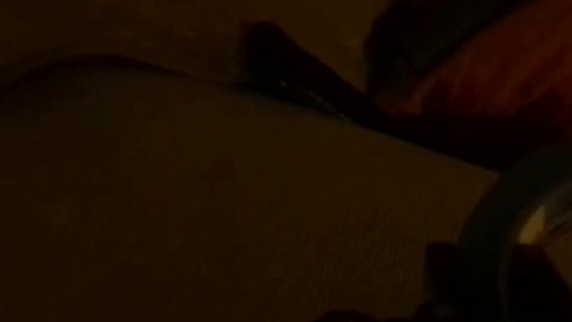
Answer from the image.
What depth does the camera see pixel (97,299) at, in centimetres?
Approximately 32.9 centimetres.
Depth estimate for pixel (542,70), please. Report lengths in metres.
Roughly 0.438 metres.
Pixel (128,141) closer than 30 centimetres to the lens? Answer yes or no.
no
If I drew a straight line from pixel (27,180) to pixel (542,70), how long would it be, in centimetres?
About 34.6 centimetres apart.
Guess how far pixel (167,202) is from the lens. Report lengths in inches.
Looks like 13.3 inches.
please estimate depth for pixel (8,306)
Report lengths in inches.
It's about 14.0 inches away.
